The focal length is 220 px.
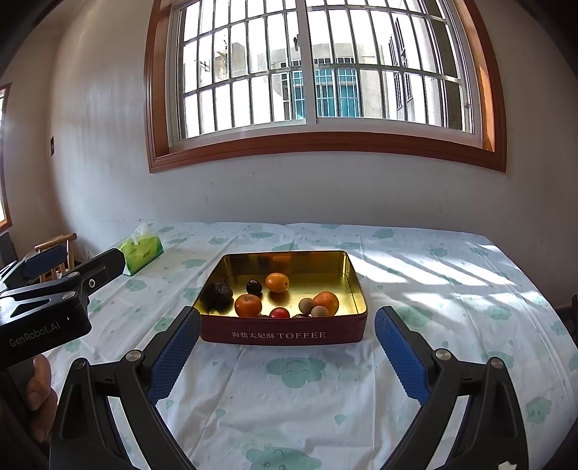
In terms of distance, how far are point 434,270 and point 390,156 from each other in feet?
1.36

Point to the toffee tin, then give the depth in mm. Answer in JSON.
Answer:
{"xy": [283, 334], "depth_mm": 264}

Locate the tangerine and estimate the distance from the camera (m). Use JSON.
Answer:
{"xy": [247, 306], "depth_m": 0.311}

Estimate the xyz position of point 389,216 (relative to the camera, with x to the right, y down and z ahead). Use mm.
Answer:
(352, -104, 709)

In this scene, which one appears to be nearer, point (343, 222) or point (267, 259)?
point (267, 259)

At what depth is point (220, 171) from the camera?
0.81 meters

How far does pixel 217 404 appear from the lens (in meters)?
0.19

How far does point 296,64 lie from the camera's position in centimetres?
73.8

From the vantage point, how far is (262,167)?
2.504 ft

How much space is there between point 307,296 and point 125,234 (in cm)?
133.4

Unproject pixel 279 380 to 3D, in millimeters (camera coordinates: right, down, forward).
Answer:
(-10, 155, 226)

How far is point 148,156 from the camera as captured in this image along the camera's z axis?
85.6 centimetres

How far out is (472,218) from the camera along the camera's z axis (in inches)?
23.99

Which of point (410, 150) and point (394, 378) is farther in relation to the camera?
point (410, 150)

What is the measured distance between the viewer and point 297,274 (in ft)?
1.40

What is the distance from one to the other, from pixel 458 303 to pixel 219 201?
2.815 ft

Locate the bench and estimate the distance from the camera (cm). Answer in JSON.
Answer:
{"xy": [451, 297], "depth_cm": 31.2}

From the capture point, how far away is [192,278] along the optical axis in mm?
436

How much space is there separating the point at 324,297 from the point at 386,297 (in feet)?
0.39

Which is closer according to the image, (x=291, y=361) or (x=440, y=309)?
(x=291, y=361)
